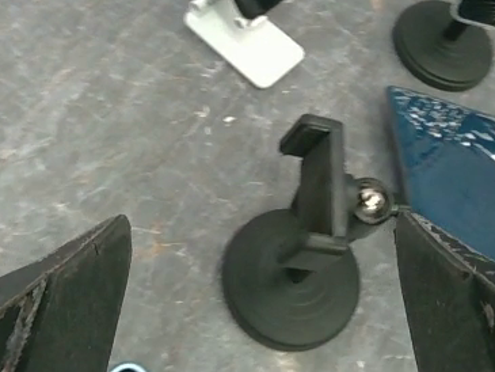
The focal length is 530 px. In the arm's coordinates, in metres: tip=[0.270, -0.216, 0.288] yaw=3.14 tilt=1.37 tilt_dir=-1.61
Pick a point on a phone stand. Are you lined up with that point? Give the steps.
Phone stand: pixel (289, 321)
Where the gripper would land if lowered vertically: (195, 356)
Offset right in the picture: about 0.068 m
Offset up in the picture: about 0.025 m
Picture right, in the arm's axes = (cos(yaw), sin(yaw)) = (cos(3.14), sin(3.14)) = (-1.000, 0.002)
Picture up, in the arm's axes = (-sin(yaw), cos(yaw)) = (-0.002, -1.000)
Move = offset right * picture right + offset up * picture up = 0.068 * (-1.000, 0.002) + 0.025 * (-0.002, -1.000) = (-0.068, -0.025) m
New position = tip + move = (0.270, -0.216) + (-0.068, -0.025) = (0.202, -0.241) m
Length of the move = sqrt((-0.068)^2 + (-0.025)^2) = 0.072 m
Lined up (within 0.02 m)? 0.072 >= 0.02, so no
